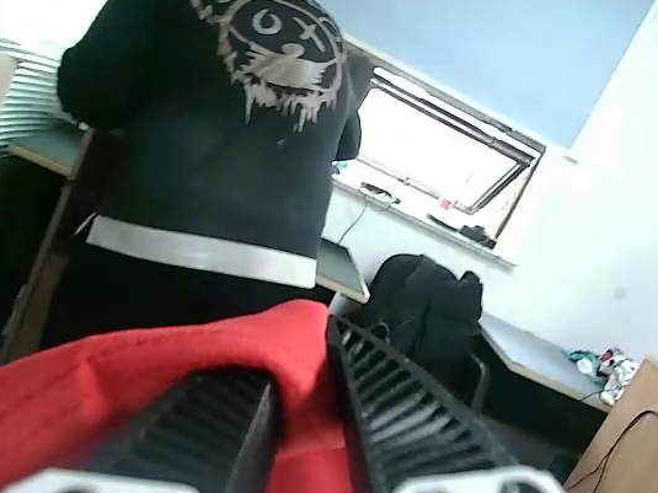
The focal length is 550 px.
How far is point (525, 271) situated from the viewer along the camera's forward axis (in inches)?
87.51

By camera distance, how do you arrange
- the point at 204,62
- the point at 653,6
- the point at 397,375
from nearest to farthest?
the point at 397,375, the point at 204,62, the point at 653,6

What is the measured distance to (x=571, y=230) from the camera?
7.171 ft

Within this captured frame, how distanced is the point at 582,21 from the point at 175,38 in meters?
1.72

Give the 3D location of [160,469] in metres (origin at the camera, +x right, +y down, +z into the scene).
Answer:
(-0.026, 0.034, 0.086)

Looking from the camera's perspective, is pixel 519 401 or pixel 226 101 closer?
pixel 226 101

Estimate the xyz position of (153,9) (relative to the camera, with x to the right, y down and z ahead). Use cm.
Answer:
(-24.2, -32.7, 77.5)

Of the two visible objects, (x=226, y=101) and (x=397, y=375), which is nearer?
(x=397, y=375)

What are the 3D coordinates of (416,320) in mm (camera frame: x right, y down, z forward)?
(326, 276, 2059)

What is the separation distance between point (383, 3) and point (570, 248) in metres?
1.19

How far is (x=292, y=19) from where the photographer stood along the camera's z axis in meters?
0.80

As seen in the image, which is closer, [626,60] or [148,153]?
[148,153]

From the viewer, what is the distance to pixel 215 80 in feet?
2.53

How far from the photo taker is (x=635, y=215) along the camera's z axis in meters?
2.17

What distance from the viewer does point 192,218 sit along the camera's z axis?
0.79 m

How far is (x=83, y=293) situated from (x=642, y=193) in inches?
82.58

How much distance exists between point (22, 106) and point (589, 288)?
7.035 ft

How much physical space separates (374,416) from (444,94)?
207.4 centimetres

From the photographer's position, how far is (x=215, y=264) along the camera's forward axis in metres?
0.79

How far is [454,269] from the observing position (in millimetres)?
2211

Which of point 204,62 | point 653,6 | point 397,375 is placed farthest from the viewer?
point 653,6

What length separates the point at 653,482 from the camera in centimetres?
156.3

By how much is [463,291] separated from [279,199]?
4.576ft
